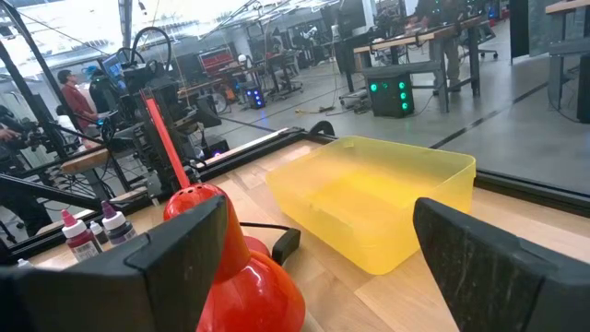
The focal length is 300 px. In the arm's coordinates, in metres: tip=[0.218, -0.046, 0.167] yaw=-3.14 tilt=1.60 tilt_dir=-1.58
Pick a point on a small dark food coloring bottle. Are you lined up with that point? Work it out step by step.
Small dark food coloring bottle: at (120, 229)
Spot straight below the gripper: below the image
Offset right in the image ~ -0.302 m
Offset up in the image ~ 0.278 m
Image right, in the arm's axes = (cos(yaw), sin(yaw)) = (cos(-3.14), sin(-3.14)) = (-1.000, -0.002)
Image up, in the arm's axes = (-sin(yaw), cos(yaw)) = (0.002, -1.000)
Move = offset right * image right + offset up * image up = -0.302 * (-1.000, -0.002) + 0.278 * (0.002, -1.000) = (0.303, -0.277) m
Target = tip + move = (0.218, -0.046) + (0.303, -0.277) = (0.521, -0.323) m
Length of the move = sqrt(0.303**2 + (-0.277)**2) = 0.411 m
Lined up (within 0.02 m)? 0.411 >= 0.02, so no
